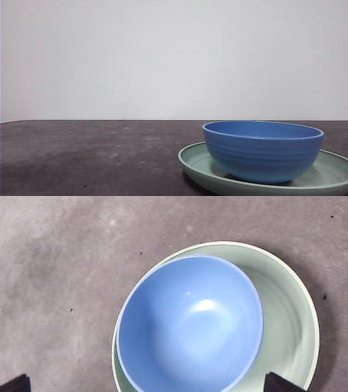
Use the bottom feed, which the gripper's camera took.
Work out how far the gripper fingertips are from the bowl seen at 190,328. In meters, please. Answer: Around 0.224 meters, I'd say.
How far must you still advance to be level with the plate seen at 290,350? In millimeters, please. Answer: 151 millimeters.
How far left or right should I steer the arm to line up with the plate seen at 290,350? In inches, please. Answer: I'd say 4.9 inches right.
